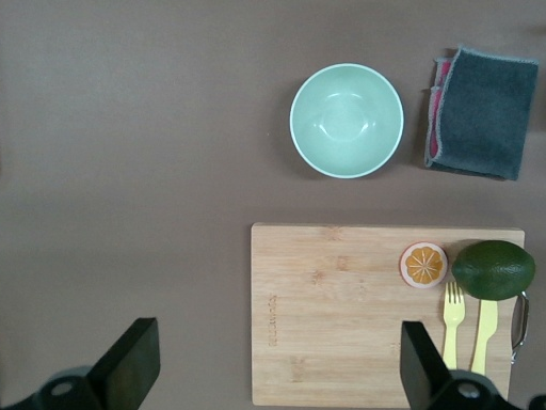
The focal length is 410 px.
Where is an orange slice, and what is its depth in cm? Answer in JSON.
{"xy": [422, 265], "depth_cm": 49.4}
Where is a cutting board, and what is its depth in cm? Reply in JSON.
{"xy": [333, 299], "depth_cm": 50.5}
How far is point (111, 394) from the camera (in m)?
0.115
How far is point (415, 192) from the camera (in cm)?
49.8
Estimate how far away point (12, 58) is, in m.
0.478
